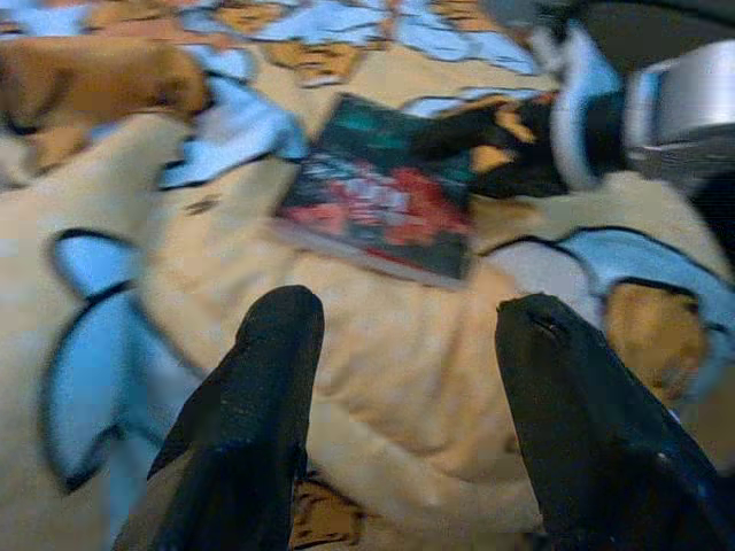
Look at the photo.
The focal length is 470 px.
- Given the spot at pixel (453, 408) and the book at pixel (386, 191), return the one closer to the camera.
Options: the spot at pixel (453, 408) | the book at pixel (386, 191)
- the spot at pixel (453, 408)
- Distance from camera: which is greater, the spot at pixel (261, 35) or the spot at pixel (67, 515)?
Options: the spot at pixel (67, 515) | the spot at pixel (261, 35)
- the spot at pixel (261, 35)
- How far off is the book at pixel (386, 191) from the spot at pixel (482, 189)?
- 3 in
